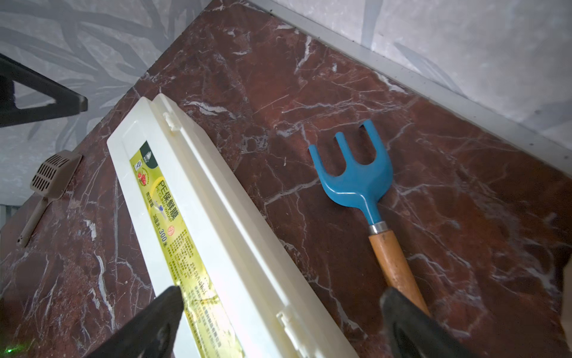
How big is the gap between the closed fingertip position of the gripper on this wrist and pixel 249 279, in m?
0.051

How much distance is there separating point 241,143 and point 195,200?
14.1 cm

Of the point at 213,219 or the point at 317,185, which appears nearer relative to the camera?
the point at 213,219

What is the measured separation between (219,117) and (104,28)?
33.1 cm

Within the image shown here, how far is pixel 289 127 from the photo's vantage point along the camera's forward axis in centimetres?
27.6

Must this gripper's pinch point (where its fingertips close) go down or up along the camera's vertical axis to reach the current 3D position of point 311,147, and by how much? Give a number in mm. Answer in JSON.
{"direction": "up", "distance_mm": 85}

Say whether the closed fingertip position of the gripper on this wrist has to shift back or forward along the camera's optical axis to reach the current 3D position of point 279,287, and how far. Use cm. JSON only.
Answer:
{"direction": "forward", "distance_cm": 4.3}

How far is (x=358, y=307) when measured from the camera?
19.1cm

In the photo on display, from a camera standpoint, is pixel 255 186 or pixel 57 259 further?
pixel 57 259

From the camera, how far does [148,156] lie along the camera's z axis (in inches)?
8.31

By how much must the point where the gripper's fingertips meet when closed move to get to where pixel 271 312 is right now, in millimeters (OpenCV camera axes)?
(-6, 29, 35)

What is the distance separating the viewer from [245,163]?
28.2cm

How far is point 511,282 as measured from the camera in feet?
0.533

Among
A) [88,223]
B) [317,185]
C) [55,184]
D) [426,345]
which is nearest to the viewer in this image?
[426,345]

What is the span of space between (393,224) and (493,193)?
88 millimetres

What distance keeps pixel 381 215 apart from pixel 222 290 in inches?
6.45

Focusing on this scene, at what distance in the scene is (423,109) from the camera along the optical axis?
0.224 m

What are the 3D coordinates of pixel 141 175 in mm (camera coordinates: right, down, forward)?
(-144, -5, 209)

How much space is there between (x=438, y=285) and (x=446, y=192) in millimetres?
81

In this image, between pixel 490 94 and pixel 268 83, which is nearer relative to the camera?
pixel 490 94

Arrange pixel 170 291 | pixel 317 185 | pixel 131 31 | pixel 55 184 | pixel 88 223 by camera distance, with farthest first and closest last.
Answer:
pixel 131 31 > pixel 55 184 > pixel 88 223 > pixel 317 185 > pixel 170 291

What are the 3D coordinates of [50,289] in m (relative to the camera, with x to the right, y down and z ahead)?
(-0.388, 0.172, 0.338)

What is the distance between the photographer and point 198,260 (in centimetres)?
15.6

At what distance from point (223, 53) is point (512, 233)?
0.445 m

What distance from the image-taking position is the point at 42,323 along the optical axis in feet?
1.053

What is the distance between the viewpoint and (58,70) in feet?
1.322

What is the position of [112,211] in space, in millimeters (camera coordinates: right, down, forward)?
(-287, 50, 344)
